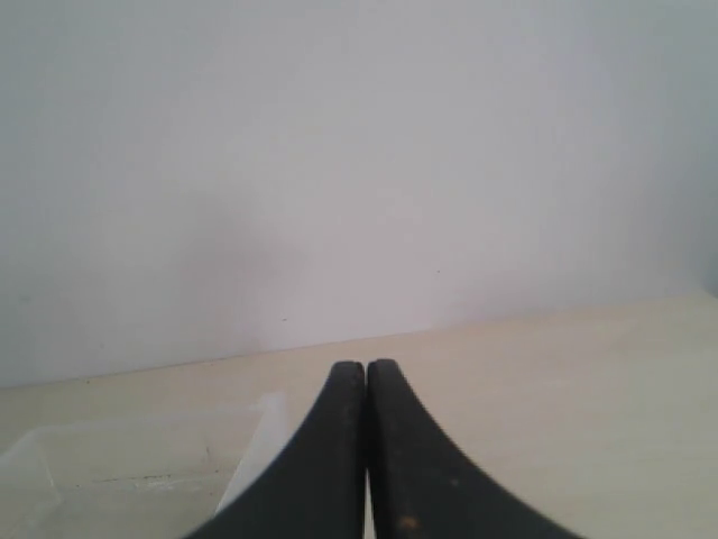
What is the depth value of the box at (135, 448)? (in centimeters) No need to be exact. approx. 50 centimeters
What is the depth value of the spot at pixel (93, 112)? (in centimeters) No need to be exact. approx. 63 centimeters
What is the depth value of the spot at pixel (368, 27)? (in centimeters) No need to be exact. approx. 59 centimeters
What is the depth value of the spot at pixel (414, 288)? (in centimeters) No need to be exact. approx. 70 centimeters
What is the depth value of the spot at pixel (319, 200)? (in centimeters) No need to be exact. approx. 66 centimeters
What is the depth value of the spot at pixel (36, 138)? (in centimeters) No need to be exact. approx. 64 centimeters
